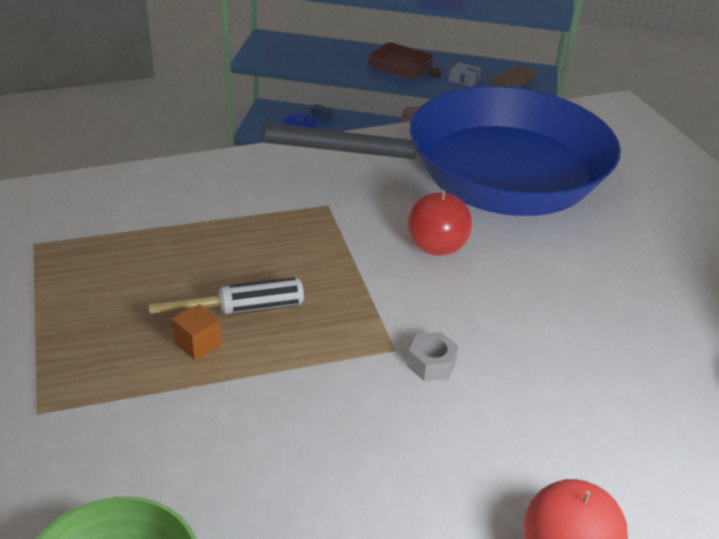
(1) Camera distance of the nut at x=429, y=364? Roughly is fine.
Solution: 0.75 m
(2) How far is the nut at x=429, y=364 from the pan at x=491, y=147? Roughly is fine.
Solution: 0.40 m
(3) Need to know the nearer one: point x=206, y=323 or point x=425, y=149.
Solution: point x=206, y=323
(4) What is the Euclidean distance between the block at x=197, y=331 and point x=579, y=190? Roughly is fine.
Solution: 0.43 m
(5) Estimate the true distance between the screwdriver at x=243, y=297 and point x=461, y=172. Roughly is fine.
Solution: 0.34 m
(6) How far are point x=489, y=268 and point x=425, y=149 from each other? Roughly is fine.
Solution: 0.21 m
